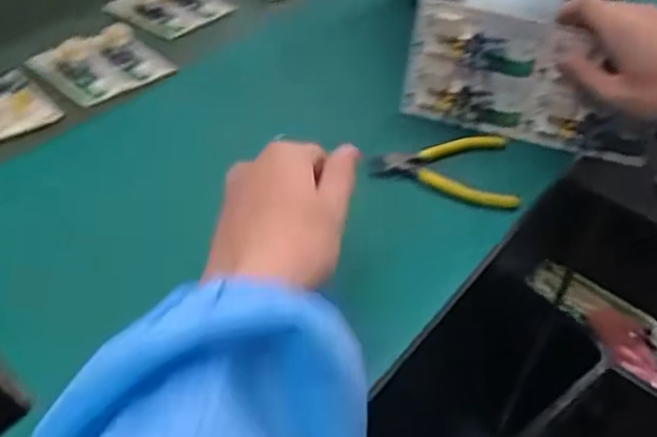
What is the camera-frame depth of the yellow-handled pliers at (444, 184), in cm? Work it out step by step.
Opposite edges: (369, 162), (520, 205)
True size across the line of sight ≈ 13.1 cm
Apparent size = √((520 − 369)² + (205 − 162)²) = 157 px
Focal length ≈ 700 px
Distance from the camera = focal length × true size / apparent size = 700 × 13.1 / 157 = 58.4 cm
